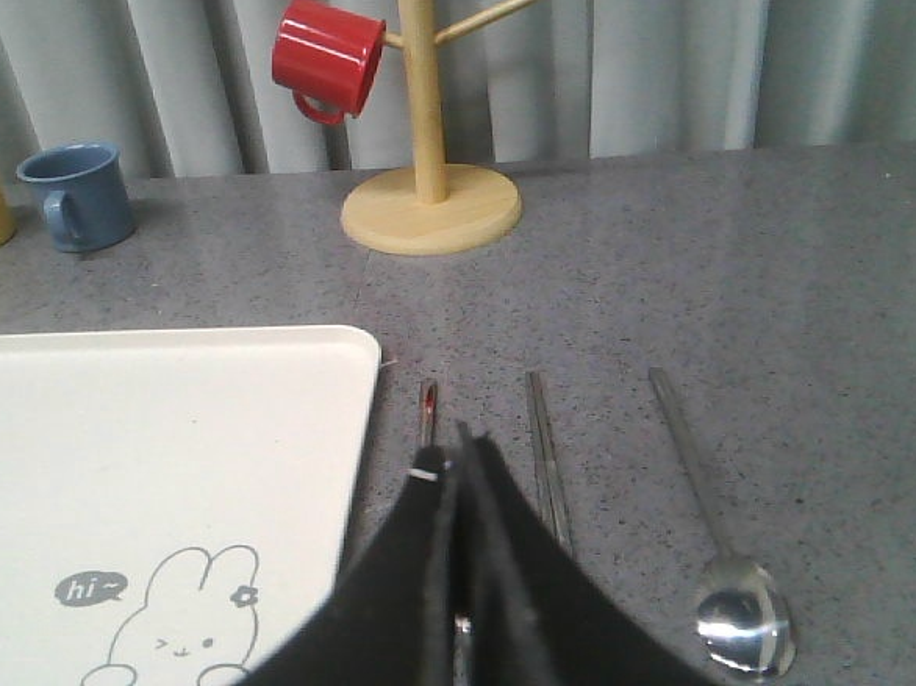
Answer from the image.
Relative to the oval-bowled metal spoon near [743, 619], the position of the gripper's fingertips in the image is higher.
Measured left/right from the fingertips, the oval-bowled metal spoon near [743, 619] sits 11 cm to the right.
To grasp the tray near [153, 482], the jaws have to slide left.
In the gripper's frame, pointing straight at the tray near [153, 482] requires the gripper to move down.
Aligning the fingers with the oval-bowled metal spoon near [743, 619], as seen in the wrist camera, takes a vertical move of 16 cm down.
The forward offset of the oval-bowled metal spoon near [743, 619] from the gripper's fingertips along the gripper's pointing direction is 14 cm.
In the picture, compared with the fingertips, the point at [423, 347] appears higher.
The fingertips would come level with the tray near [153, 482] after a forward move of 24 cm.
